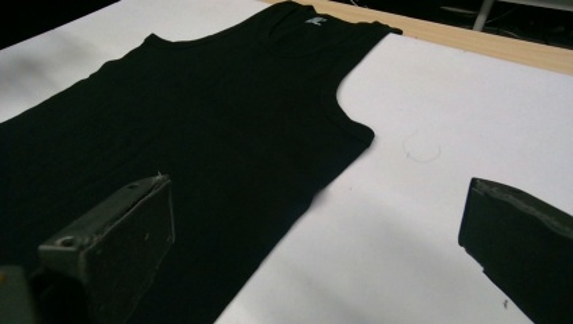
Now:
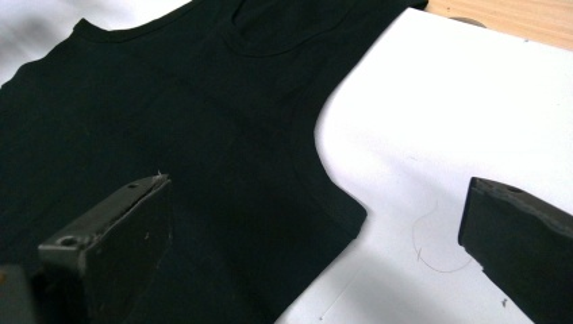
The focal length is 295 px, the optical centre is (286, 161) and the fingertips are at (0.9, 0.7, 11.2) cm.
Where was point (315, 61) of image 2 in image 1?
[331, 59]
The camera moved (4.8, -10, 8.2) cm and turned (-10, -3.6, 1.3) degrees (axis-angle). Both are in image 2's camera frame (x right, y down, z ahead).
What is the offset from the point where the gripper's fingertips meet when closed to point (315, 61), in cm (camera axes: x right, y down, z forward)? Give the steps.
Match in image 1: (331, 59)
Lens distortion: small
With the camera's turn undone = (331, 59) rotated by (10, 3.6, -1.3) degrees = (352, -6)
Disparity in y = -6 - 61 = -67 px
Pixels from centre = -6 - 161 = -167 px
Depth = (focal length * move down - pixels from centre * move ahead) / disparity = (295 * (-10) - (-167) * 8.2) / (-67) = (-2950 - (-1369.4)) / (-67) = -1580.6 / (-67) = 23.6 cm
Right of the camera = (x - centre x) * depth / focal length = (315 - 286) * 23.6 / 295 = 2.3 cm
Down from the camera = (y - centre y) * depth / focal length = (61 - 161) * 23.6 / 295 = -8.0 cm
Offset = (right, down, depth) - fingertips = (2.3, -8.0, 23.6) - (0.9, 0.7, 11.2) = (1.4, -8.7, 12.4) cm
Is that point where the fingertips would close? no
